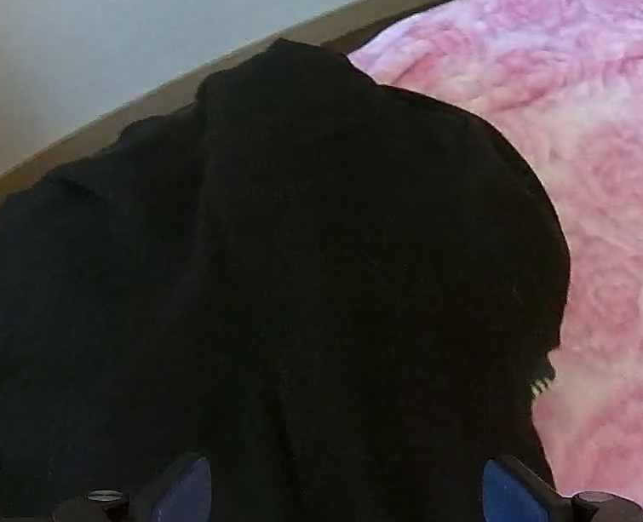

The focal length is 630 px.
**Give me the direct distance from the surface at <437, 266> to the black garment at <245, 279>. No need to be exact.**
Approximately 4 inches

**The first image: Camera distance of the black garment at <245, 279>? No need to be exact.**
Approximately 11 inches

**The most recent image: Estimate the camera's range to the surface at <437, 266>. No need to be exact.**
Approximately 13 inches

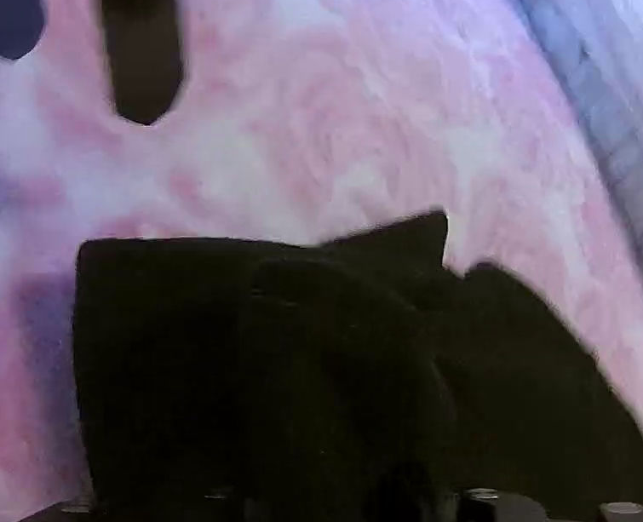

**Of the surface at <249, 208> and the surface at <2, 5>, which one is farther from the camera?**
The surface at <249, 208>

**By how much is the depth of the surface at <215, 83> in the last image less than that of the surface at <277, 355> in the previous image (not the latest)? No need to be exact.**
2 inches

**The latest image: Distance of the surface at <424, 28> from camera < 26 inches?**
Yes

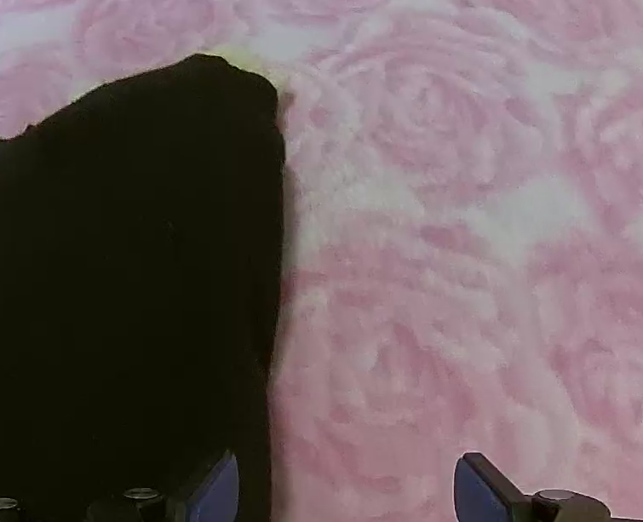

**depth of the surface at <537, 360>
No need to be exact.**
Approximately 9 inches

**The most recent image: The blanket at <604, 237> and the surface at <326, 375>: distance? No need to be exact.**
Approximately 5 inches

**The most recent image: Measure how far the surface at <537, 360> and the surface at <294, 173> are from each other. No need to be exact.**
Approximately 5 inches

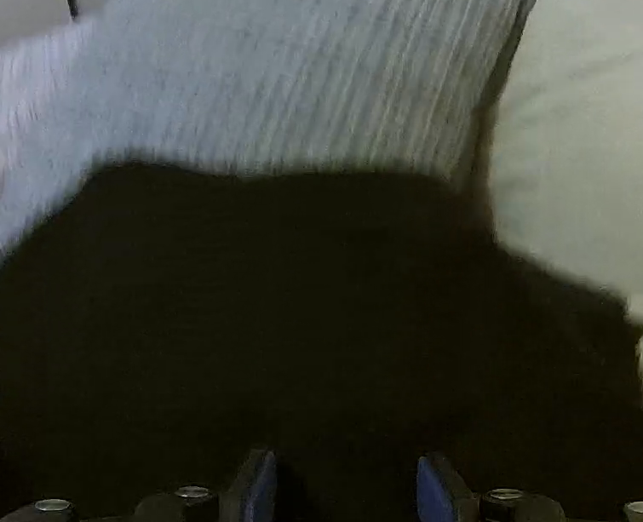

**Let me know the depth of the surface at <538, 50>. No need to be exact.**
Approximately 20 inches

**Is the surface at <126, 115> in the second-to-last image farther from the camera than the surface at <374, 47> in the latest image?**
No

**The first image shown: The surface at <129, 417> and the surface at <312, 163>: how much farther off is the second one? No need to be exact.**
Approximately 3 inches

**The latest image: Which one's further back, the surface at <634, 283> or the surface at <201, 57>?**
The surface at <201, 57>

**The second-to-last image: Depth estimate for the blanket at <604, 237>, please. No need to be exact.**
Approximately 10 inches

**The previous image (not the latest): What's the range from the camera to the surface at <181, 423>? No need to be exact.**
Approximately 8 inches

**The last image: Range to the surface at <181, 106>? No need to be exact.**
Approximately 21 inches

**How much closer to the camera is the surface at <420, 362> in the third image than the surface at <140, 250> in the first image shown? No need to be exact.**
3 inches

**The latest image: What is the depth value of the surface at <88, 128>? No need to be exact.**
Approximately 22 inches

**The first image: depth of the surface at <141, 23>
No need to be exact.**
Approximately 51 inches

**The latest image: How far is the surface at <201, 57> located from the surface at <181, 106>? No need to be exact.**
Approximately 2 inches

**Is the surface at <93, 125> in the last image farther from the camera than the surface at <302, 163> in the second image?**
Yes

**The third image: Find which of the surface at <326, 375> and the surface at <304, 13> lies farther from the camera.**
The surface at <304, 13>

